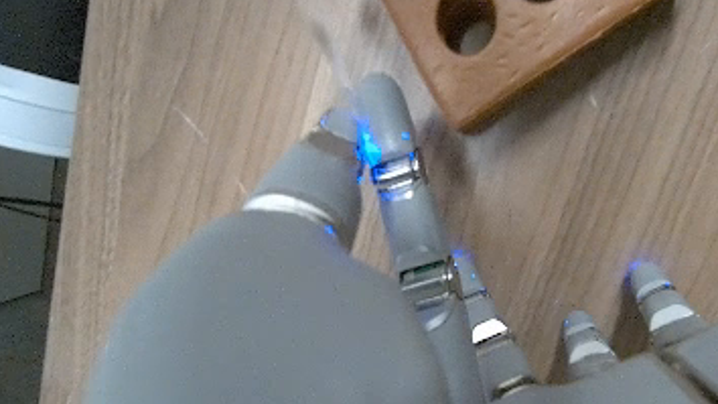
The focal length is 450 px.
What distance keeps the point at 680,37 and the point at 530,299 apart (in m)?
0.116

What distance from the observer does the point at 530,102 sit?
18.8cm

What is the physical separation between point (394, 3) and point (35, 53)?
0.249 metres

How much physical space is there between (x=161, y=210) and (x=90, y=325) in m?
0.073

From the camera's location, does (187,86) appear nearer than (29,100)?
Yes

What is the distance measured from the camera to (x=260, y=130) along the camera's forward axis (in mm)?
225

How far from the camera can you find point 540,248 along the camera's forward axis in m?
0.190

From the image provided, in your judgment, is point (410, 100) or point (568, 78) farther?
point (410, 100)

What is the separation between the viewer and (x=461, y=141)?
0.198 meters

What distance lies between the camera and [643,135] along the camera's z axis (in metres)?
0.174

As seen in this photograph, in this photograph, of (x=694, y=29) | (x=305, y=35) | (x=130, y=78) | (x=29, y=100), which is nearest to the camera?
(x=694, y=29)

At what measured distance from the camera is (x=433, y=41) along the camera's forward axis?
0.155 m

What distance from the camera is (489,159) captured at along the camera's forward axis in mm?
195

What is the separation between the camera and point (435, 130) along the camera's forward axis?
20.1 centimetres

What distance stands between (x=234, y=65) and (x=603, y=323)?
0.647 feet

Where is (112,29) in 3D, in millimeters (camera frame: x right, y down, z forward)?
(-106, -68, 244)

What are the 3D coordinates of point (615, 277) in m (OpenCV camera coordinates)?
(0.114, 0.030, 0.180)

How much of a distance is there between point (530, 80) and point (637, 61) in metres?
0.064

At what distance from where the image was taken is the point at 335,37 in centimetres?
21.2

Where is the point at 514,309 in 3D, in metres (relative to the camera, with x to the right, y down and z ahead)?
(0.072, 0.045, 0.195)

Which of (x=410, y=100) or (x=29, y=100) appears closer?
(x=410, y=100)

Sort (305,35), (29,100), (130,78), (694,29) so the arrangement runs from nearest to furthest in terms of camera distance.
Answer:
(694,29) → (305,35) → (130,78) → (29,100)
